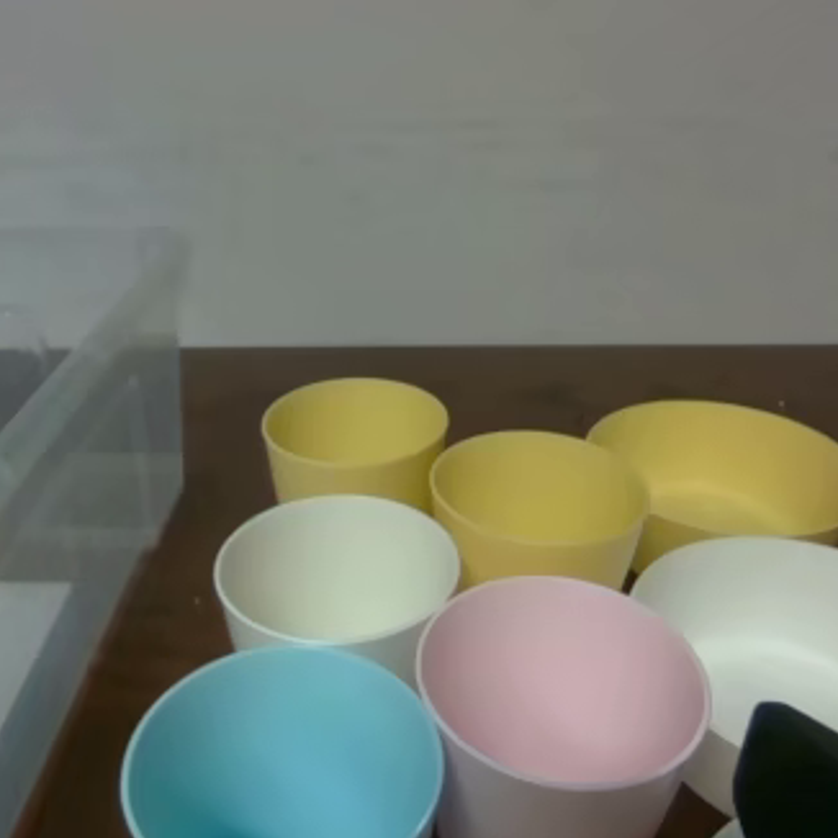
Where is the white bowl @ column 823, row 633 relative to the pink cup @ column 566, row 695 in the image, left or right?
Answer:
right
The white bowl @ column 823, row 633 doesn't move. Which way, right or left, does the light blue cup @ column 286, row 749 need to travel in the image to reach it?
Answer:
right
